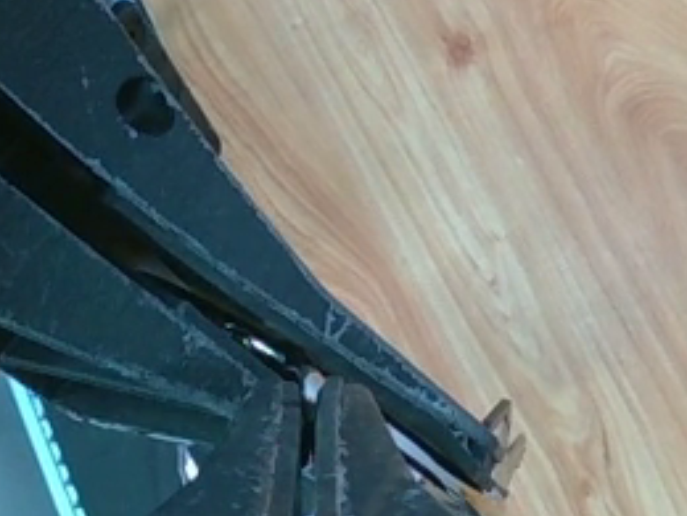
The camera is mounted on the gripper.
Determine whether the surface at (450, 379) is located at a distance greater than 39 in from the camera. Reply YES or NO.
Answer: NO.
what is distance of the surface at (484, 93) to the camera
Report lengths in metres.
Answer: ~0.473 m.
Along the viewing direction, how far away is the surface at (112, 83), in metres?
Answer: ~0.154 m.
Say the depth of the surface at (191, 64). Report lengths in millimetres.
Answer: ~518 mm.
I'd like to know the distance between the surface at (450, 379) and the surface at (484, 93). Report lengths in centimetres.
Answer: ~11.9 cm.
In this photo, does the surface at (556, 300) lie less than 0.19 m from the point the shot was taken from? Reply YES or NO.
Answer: NO.
